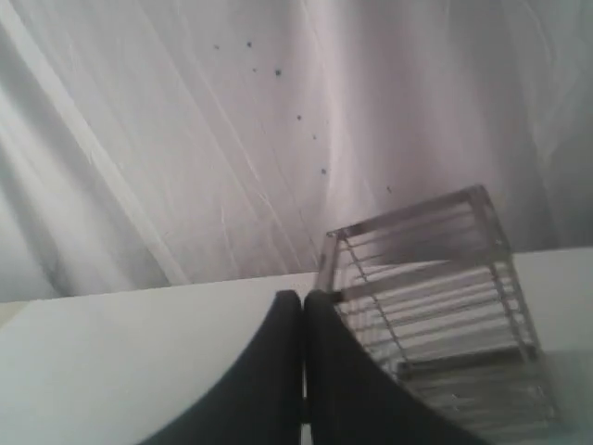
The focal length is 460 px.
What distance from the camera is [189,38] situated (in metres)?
0.751

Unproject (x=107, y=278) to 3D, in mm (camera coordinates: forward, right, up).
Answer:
(1217, -499, -197)

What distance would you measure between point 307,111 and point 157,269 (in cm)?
60.2

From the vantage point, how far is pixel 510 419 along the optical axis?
1.399 ft

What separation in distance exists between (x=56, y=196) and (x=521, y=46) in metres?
1.030

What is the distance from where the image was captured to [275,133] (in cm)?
78.9

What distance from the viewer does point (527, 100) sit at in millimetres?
600

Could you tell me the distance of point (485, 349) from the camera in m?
0.504

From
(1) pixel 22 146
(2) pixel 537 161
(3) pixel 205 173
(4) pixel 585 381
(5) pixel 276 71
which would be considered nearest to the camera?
(4) pixel 585 381

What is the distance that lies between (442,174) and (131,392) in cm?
58.3

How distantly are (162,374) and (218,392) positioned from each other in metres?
0.709

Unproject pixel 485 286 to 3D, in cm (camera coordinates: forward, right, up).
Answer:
(58.4, 24.2, -10.5)

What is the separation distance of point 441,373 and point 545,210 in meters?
0.315

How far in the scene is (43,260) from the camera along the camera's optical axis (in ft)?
4.233

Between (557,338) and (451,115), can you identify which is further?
(451,115)

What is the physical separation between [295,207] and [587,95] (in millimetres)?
486

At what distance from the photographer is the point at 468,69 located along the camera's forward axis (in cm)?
61.1

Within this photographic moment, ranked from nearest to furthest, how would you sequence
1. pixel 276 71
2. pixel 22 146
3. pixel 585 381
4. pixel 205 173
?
pixel 585 381, pixel 276 71, pixel 205 173, pixel 22 146

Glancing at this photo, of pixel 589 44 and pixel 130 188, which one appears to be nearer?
pixel 589 44

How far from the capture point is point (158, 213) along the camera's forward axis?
100.9cm

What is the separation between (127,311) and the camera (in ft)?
3.074

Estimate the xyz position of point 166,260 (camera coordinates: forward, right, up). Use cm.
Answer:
(108.5, -30.6, -13.2)

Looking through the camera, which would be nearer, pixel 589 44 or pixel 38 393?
pixel 589 44
